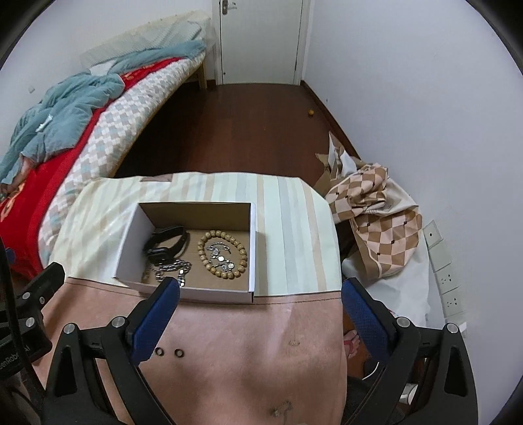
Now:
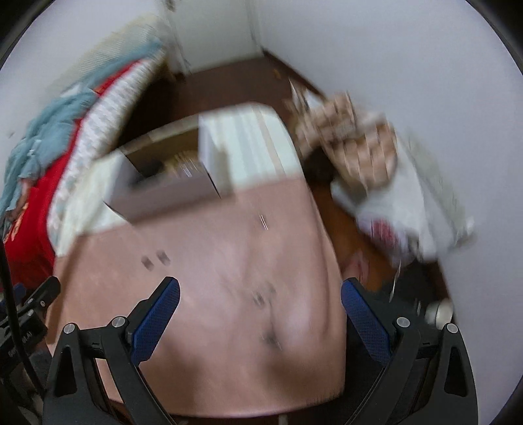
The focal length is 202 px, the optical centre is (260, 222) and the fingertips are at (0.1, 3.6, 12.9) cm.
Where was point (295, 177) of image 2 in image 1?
[335, 296]
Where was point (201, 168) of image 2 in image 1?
[244, 280]
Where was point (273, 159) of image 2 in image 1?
[317, 268]
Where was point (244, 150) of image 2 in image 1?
[287, 241]
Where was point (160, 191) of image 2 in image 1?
[189, 291]
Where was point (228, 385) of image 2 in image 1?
out of view
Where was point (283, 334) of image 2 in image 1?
out of view
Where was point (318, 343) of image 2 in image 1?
out of view
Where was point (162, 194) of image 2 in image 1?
[190, 294]
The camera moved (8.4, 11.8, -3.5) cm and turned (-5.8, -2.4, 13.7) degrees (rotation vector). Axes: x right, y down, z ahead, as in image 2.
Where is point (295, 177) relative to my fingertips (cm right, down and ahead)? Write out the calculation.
In image 1: (335, 296)
Lens distortion: too large to triangulate
Depth ~ 29.9 cm
Right of the camera ~ 5.3 cm
Down from the camera ~ -6.8 cm
Offset = (right, down, depth) - fingertips = (5.3, -6.8, 29.9) - (0.1, 3.6, 12.9) = (5.2, -10.4, 17.0) cm
Between the fingers? no
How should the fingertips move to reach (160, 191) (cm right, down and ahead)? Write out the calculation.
In image 1: (189, 291)
Lens distortion: too large to triangulate
Depth ~ 25.9 cm
Right of the camera ~ -14.2 cm
Down from the camera ~ -4.4 cm
Offset = (right, down, depth) - fingertips = (-14.2, -4.4, 25.9) - (0.1, 3.6, 12.9) = (-14.3, -8.0, 13.0) cm
Between the fingers? no
